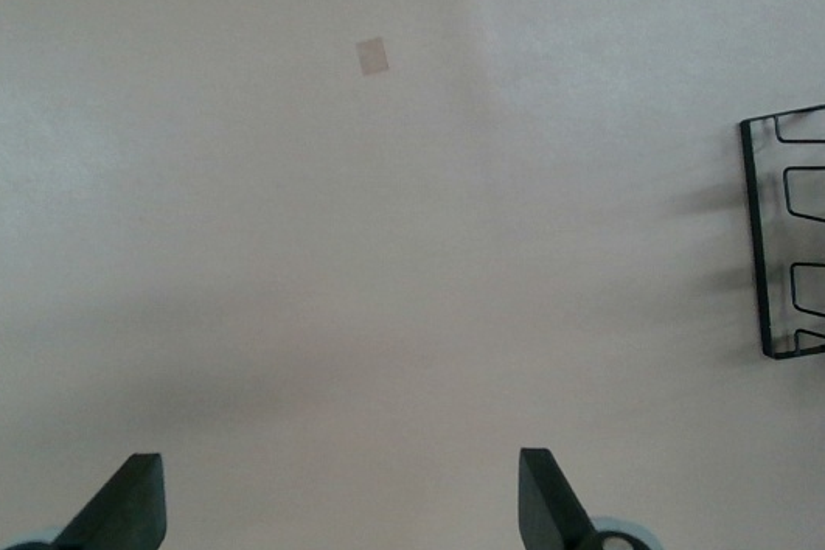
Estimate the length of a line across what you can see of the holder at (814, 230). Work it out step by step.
Actual size ≈ 23.0 cm
Opposite edges: (807, 107), (807, 355)
Size in pixels = 355 − 107 = 248 px
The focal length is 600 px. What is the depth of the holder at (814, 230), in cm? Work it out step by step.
Distance = focal length × actual size ÷ size in pixels = 600 × 23.0 ÷ 248 = 55.6 cm
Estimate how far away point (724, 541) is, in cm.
58.5
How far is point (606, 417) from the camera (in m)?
0.569
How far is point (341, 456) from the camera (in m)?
0.567
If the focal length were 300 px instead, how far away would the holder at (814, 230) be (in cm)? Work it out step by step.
Distance = focal length × actual size ÷ size in pixels = 300 × 23.0 ÷ 248 = 27.8 cm
